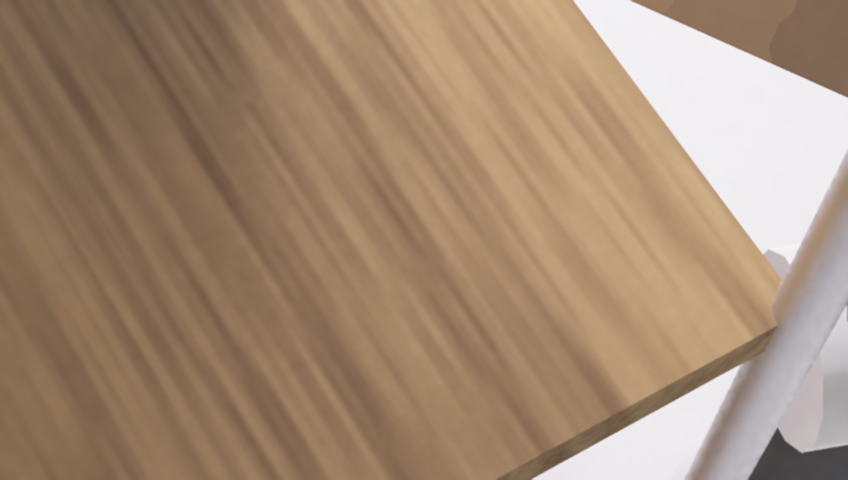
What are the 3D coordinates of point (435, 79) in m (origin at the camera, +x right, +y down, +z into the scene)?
(0.003, -0.041, 0.535)

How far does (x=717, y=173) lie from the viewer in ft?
2.871

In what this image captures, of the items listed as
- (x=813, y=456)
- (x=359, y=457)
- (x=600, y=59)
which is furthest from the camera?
(x=813, y=456)

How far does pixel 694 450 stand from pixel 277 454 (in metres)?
0.327

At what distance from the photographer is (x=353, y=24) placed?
1.777ft

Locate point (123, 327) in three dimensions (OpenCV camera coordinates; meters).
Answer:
(-0.071, 0.021, 0.496)

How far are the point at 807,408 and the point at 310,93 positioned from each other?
0.590 ft

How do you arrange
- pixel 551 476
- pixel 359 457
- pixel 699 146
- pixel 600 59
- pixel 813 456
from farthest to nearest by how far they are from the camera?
pixel 699 146 > pixel 551 476 > pixel 813 456 > pixel 600 59 > pixel 359 457

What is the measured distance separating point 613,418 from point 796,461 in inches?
7.29

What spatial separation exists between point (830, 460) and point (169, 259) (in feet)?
0.813

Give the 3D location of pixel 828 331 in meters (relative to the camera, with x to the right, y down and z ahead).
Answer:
(0.098, 0.022, 0.507)

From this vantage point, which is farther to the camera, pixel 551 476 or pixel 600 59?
pixel 551 476

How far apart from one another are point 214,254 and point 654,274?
108 mm

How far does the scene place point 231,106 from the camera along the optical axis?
1.729 ft

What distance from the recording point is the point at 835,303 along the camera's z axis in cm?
49.1

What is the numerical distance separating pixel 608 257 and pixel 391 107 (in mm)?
68

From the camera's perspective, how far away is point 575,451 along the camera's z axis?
502mm

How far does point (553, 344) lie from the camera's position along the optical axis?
1.648ft

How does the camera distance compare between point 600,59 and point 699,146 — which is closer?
point 600,59

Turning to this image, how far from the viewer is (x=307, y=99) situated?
0.530m

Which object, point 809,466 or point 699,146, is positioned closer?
point 809,466

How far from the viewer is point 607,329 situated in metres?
0.505

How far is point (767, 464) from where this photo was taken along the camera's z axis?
0.683 m
